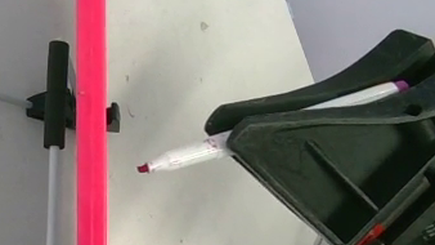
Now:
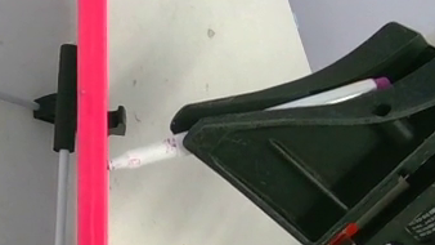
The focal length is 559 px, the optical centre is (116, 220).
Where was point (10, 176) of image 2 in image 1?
[4, 175]
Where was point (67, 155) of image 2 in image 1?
[58, 152]
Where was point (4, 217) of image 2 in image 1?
out of view
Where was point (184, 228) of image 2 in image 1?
[182, 223]
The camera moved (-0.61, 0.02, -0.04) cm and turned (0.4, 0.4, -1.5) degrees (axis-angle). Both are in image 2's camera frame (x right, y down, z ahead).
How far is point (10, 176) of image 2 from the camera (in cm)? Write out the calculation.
Same point in image 1: (4, 175)
Lens distortion: small
With the camera's turn undone = (4, 175) rotated by (-0.4, -0.4, 1.5) degrees = (1, 176)
Shift in x = 1 − 10 = -9 px, too small to triangulate
Depth ≈ 36.1 cm
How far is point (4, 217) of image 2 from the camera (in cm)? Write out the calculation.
Same point in image 1: out of view, so can't triangulate
Depth ≈ 35.7 cm
